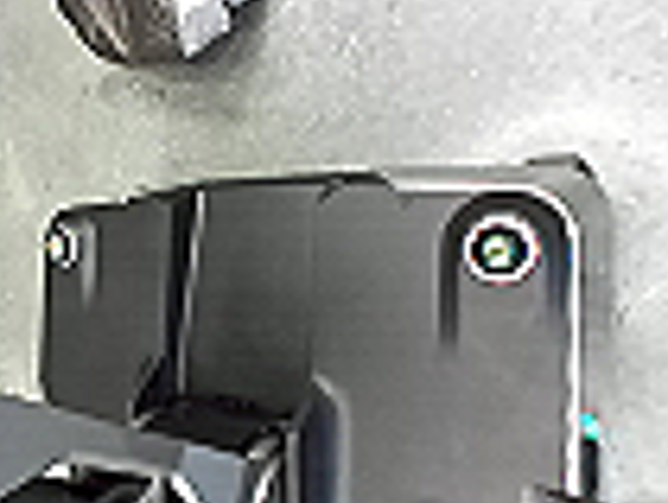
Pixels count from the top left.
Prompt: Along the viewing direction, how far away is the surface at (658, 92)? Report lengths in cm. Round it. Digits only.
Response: 67

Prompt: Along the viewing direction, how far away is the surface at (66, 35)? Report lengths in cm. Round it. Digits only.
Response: 106

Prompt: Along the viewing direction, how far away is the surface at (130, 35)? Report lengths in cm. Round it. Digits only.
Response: 79

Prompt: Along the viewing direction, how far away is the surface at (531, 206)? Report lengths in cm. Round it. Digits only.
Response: 47

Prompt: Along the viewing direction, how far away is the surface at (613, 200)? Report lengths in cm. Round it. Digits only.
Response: 70

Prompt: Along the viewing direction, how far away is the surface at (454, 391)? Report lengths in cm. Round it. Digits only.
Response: 50

